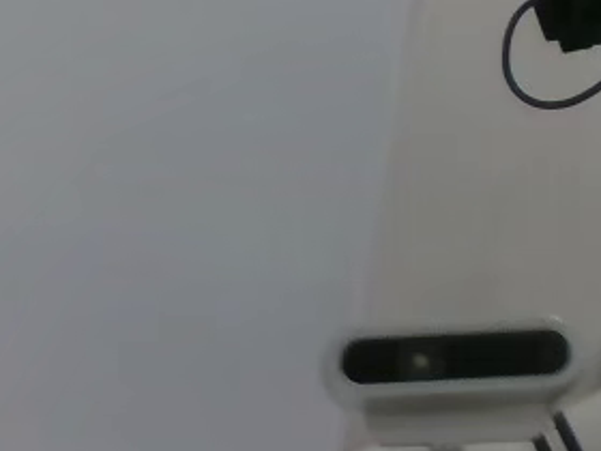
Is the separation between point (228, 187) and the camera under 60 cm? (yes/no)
No
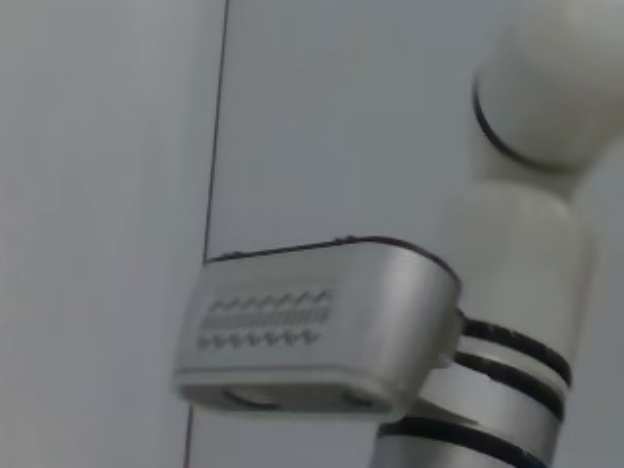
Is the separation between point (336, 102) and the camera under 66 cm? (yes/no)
No
